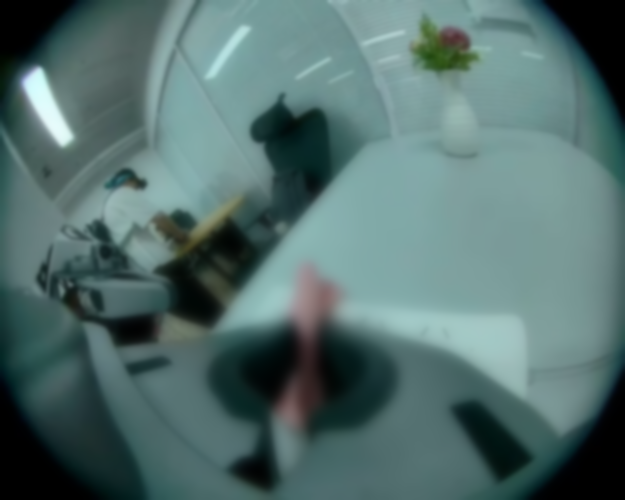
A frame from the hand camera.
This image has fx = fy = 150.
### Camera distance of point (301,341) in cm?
8.6 centimeters.

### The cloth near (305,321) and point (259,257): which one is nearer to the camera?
The cloth near (305,321).

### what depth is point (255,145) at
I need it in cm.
100.8 centimeters.

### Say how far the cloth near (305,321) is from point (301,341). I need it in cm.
1.4 centimeters.

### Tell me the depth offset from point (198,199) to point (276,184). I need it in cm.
-145.0 centimeters.

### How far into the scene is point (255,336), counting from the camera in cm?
7.0 centimeters.

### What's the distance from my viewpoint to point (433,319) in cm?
7.7 centimeters.

